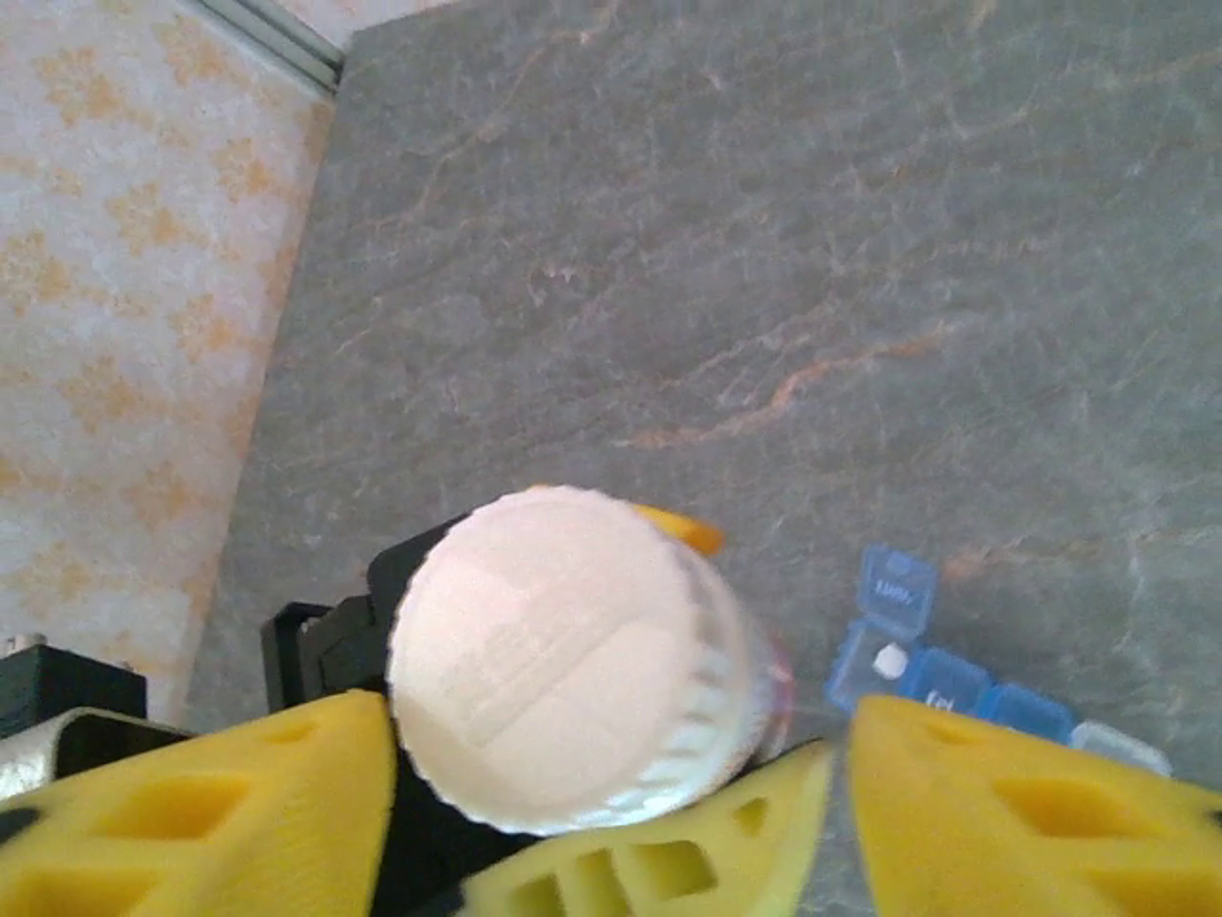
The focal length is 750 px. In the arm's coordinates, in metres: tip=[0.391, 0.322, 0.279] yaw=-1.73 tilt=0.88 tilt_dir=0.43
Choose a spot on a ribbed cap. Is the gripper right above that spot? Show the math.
Ribbed cap: at (554, 679)
Where the gripper would land: (621, 733)
Offset right in the picture ~ -0.001 m
Offset up in the picture ~ 0.007 m
Picture right, in the arm's axes = (cos(yaw), sin(yaw)) = (cos(-1.73), sin(-1.73)) = (-0.159, -0.987)
Picture up, in the arm's axes = (-sin(yaw), cos(yaw)) = (0.987, -0.159)
Move = offset right * picture right + offset up * picture up = -0.001 * (-0.159, -0.987) + 0.007 * (0.987, -0.159) = (0.007, 0.000) m
Target = tip + move = (0.391, 0.322) + (0.007, 0.000) = (0.398, 0.322) m
Length of the move = sqrt(0.007**2 + 0.000**2) = 0.007 m
Lined up (within 0.02 m)? 0.007 < 0.02, so yes
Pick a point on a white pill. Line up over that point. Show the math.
White pill: at (888, 661)
Where the gripper would land: (621, 733)
Offset right in the picture ~ -0.031 m (measured in the arm's xy plane; from this camera angle, the point appears right of the landing spot)
Offset up in the picture ~ 0.001 m
Picture right, in the arm's axes = (cos(yaw), sin(yaw)) = (cos(-1.73), sin(-1.73)) = (-0.159, -0.987)
Picture up, in the arm's axes = (-sin(yaw), cos(yaw)) = (0.987, -0.159)
Move = offset right * picture right + offset up * picture up = -0.031 * (-0.159, -0.987) + 0.001 * (0.987, -0.159) = (0.006, 0.030) m
Target = tip + move = (0.391, 0.322) + (0.006, 0.030) = (0.397, 0.352) m
Length of the move = sqrt(0.006**2 + 0.030**2) = 0.031 m
Lined up before moving (within 0.02 m)? 0.031 >= 0.02, so no
